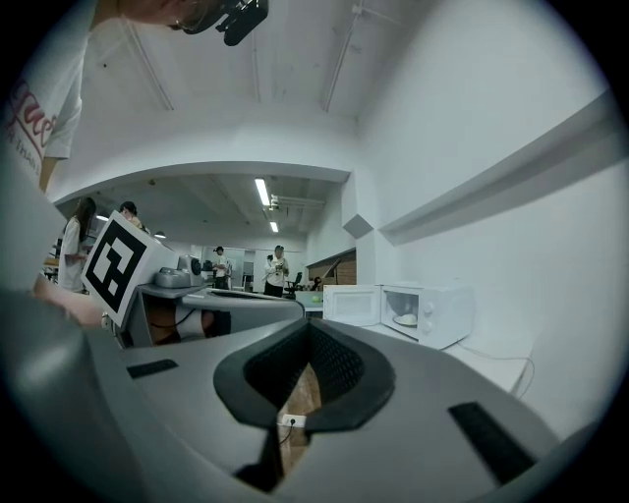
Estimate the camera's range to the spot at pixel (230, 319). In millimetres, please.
The depth is 99 mm.
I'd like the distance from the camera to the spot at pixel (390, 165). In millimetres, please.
Depth: 1060 mm.
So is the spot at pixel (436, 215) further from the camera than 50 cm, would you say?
yep
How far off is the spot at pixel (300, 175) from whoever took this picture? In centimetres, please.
Roughly 155.9 cm.
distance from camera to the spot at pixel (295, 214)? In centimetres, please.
Estimated at 489.3 cm.
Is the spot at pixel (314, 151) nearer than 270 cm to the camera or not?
yep
